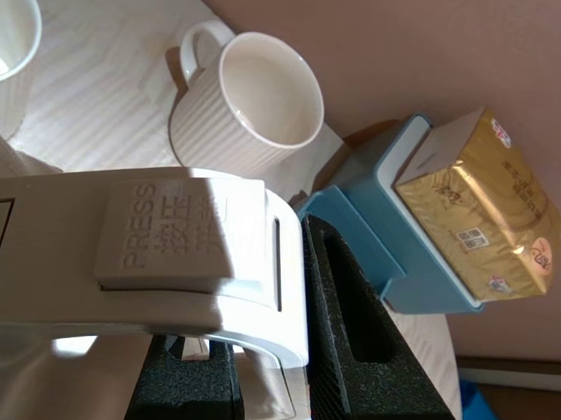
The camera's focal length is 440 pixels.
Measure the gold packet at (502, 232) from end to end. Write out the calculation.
Actual span ≈ 16.5 cm
Endpoints: (430, 132), (545, 292)
Apparent span = sqrt((545 - 430)^2 + (292 - 132)^2) = 197 px
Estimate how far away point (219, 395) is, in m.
0.074
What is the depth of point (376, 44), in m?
0.379
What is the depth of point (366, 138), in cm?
47.0
